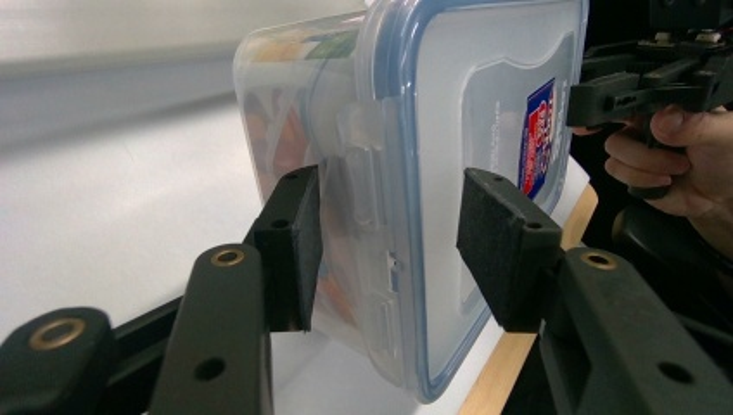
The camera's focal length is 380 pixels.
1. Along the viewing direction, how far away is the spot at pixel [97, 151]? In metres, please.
0.182 m
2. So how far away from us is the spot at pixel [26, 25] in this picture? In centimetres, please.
18.5 cm
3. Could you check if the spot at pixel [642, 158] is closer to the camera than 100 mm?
no
